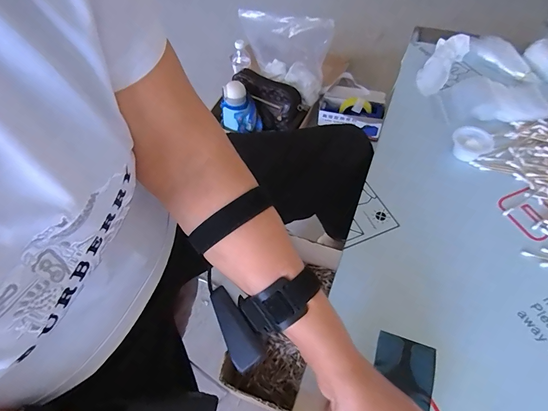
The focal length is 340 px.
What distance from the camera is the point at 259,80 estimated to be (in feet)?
3.580

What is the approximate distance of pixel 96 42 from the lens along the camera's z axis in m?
0.173

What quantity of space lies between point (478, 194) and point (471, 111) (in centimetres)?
14.4

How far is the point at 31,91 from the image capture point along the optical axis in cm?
15.7

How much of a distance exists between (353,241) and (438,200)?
0.487 ft

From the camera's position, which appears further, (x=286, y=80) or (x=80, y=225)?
(x=286, y=80)

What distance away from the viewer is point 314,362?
278 millimetres

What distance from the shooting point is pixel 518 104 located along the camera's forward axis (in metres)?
0.532

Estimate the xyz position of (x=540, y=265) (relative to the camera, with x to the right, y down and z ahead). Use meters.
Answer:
(0.318, 0.072, 0.410)

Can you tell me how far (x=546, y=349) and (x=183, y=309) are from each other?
0.415 m

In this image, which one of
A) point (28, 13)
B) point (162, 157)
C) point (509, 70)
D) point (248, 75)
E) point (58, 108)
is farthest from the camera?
point (248, 75)

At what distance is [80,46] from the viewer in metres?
0.168

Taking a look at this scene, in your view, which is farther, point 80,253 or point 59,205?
point 80,253

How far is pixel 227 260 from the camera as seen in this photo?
28.2 cm

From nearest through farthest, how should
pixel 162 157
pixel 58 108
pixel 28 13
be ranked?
pixel 28 13 < pixel 58 108 < pixel 162 157

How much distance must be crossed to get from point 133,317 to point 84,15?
244 mm

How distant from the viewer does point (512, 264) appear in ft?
1.370

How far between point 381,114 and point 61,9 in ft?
3.404

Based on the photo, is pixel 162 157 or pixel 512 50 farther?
pixel 512 50

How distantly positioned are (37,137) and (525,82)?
2.287 feet

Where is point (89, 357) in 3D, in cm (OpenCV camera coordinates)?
(-15.3, 12.6, 27.6)

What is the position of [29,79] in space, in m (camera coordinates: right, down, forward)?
(-0.114, -0.059, 0.155)

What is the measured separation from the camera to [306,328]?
10.81 inches
